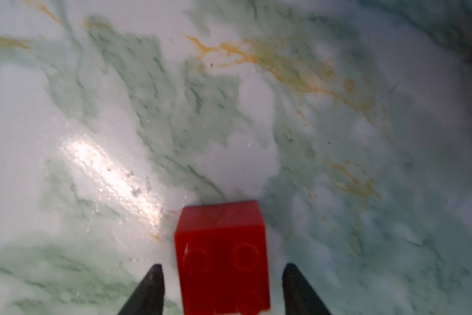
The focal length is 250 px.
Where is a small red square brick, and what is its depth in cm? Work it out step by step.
Pixel: (221, 247)
Edges: (178, 265), (266, 257)
Size in pixels = √((266 − 178)² + (265 − 257)²) = 88 px
Actual size ≈ 3.0 cm
Depth = focal length × actual size / size in pixels = 250 × 3.0 / 88 = 8.5 cm
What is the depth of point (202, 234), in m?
0.084
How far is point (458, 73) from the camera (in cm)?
9.7
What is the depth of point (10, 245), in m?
0.106
